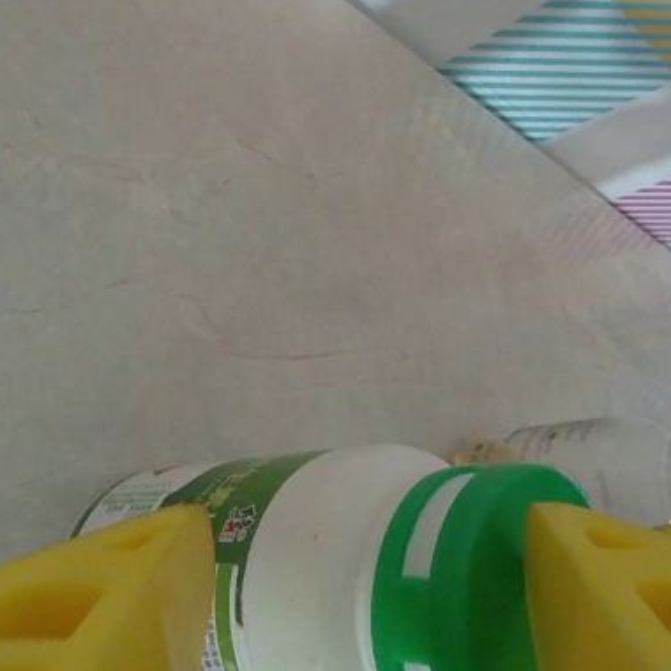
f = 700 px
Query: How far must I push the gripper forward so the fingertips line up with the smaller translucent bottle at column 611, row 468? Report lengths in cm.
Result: The approach depth from the fingertips to the smaller translucent bottle at column 611, row 468 is about 9.7cm.
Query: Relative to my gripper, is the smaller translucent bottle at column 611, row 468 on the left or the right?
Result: To grasp the smaller translucent bottle at column 611, row 468, the jaws have to slide right.
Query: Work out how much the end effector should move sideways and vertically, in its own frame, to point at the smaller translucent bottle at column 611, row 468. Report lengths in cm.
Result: To center the smaller translucent bottle at column 611, row 468 on the tool axis, the gripper moves 7.7cm to the right and 7.3cm down.
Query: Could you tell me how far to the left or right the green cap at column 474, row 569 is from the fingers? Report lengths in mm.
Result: The lateral shift required before the jaws line up with the green cap at column 474, row 569 is 13mm to the right.
